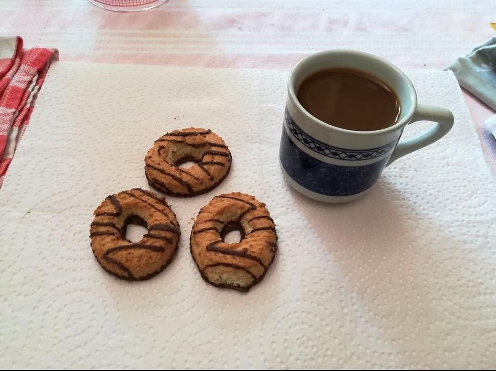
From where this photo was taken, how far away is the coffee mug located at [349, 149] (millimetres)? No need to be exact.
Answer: About 384 mm
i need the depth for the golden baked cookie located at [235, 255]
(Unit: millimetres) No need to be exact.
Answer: About 392 mm
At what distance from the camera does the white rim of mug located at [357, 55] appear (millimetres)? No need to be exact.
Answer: About 414 mm
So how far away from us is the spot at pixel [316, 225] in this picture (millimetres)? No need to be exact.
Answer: About 430 mm
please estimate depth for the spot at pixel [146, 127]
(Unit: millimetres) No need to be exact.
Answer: About 480 mm
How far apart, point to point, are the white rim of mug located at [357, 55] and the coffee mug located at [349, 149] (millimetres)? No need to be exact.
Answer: About 70 mm
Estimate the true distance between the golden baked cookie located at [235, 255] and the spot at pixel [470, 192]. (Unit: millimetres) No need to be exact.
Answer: About 181 mm
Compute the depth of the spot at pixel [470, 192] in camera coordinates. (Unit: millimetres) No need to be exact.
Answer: About 453 mm
